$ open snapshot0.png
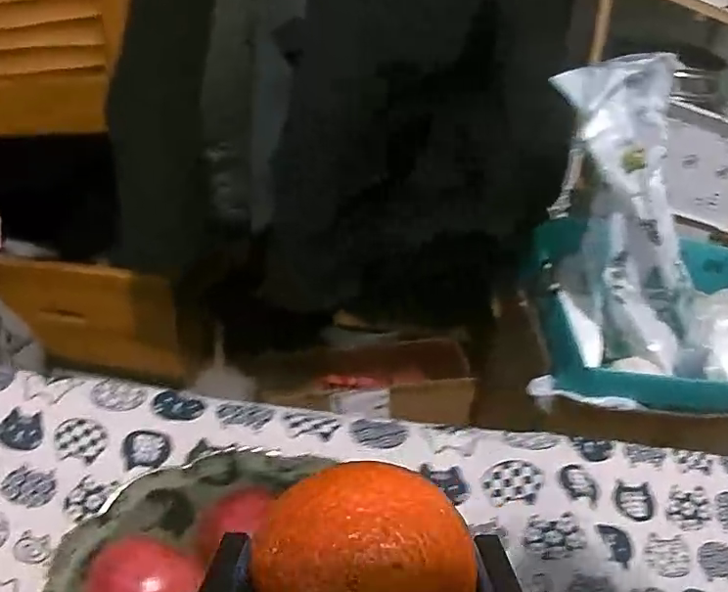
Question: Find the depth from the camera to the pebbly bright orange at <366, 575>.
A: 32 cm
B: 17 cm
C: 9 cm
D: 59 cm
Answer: C

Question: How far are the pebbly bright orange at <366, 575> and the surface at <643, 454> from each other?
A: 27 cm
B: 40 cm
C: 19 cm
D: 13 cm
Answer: B

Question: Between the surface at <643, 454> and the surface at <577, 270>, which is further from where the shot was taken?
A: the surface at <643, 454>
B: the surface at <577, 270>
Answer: B

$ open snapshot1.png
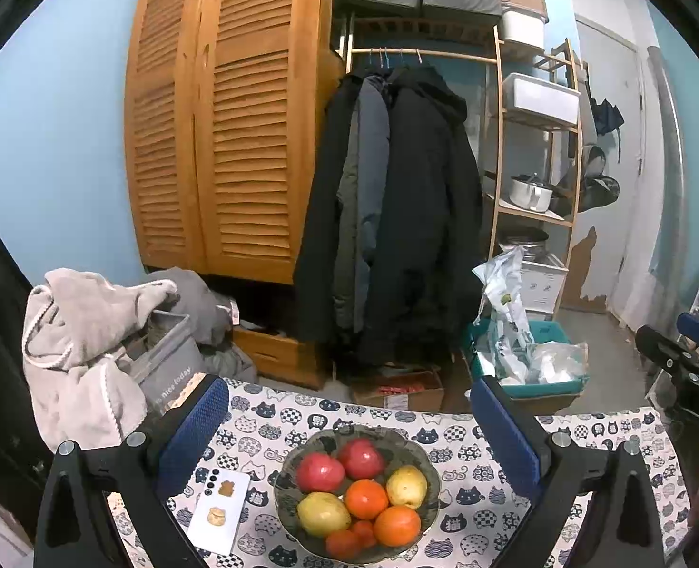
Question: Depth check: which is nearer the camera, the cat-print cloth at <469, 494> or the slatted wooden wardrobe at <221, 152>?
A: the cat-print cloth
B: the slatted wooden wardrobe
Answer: A

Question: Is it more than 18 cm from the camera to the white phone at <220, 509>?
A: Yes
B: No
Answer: A

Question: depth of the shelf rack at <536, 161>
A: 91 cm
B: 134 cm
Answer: A

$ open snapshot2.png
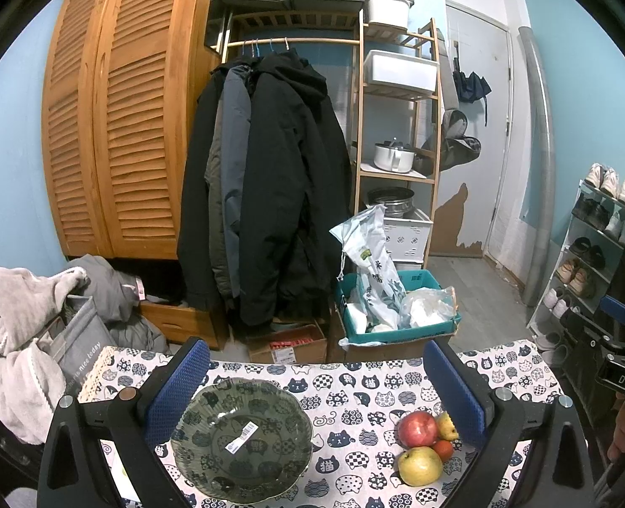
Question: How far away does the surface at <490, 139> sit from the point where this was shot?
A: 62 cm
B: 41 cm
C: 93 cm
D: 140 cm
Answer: D

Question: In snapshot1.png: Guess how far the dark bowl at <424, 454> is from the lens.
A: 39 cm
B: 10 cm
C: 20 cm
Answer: A

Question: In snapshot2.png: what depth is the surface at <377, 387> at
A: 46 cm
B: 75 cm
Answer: A

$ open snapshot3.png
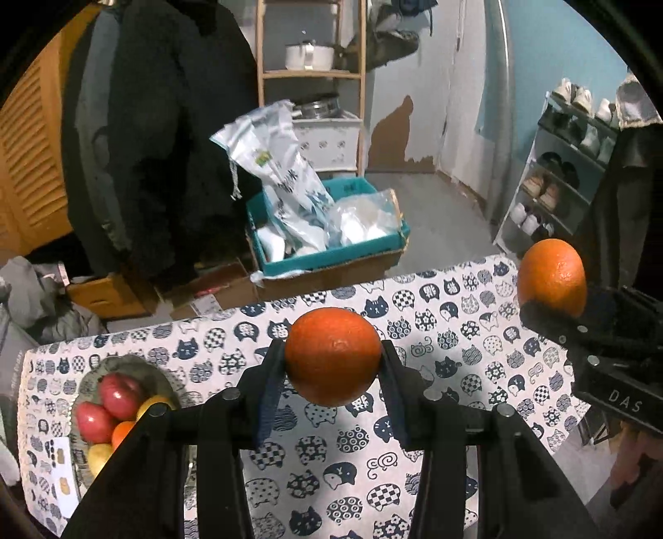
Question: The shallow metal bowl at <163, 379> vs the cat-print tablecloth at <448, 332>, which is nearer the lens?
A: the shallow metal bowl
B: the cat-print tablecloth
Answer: A

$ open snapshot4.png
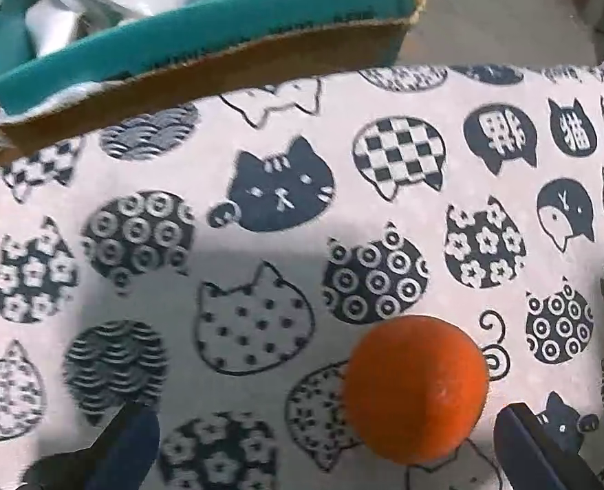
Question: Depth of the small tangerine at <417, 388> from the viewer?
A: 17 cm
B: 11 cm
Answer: B

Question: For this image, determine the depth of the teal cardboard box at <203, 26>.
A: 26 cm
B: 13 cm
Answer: A

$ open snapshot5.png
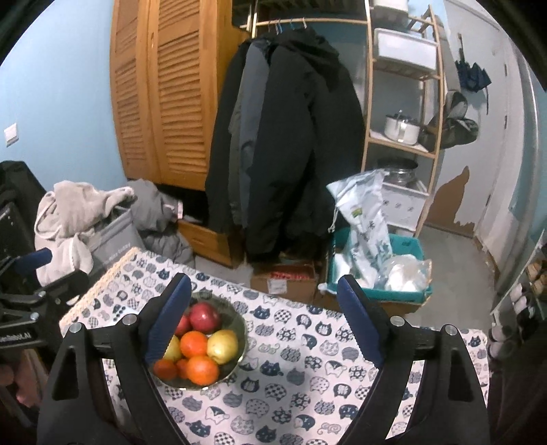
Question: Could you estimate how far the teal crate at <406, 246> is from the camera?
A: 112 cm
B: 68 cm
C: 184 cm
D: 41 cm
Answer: B

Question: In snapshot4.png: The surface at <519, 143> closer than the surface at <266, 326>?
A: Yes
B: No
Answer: B

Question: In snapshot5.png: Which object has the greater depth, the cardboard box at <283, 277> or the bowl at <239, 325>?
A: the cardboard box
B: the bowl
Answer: A

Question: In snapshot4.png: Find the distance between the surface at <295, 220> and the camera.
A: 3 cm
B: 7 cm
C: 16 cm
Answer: C

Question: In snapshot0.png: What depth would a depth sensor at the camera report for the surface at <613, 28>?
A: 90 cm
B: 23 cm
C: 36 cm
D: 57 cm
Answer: A

